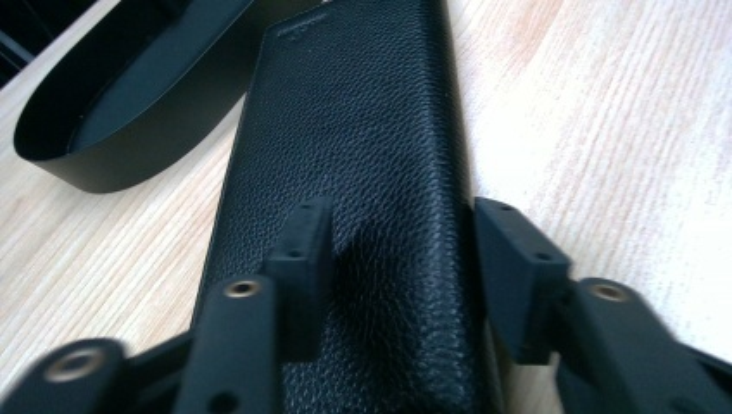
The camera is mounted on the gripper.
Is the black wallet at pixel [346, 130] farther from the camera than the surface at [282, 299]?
Yes.

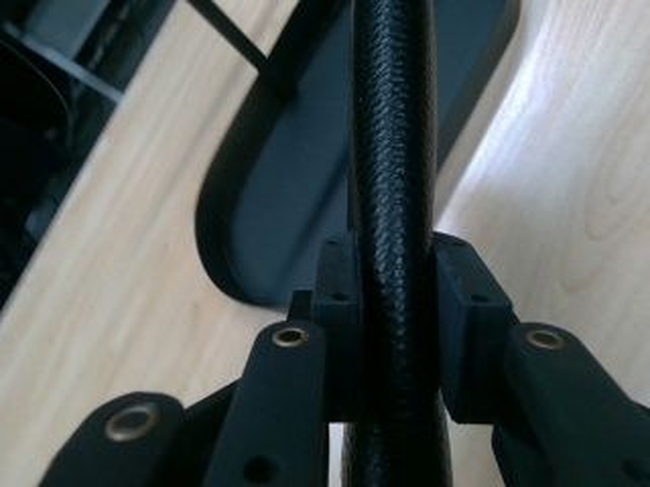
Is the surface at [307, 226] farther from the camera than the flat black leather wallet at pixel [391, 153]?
Yes.

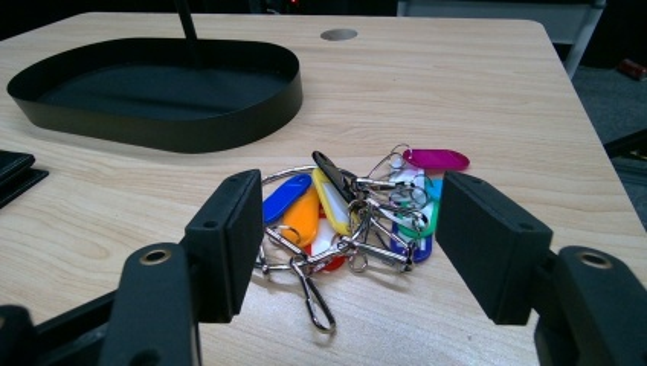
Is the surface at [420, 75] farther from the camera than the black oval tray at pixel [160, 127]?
Yes.

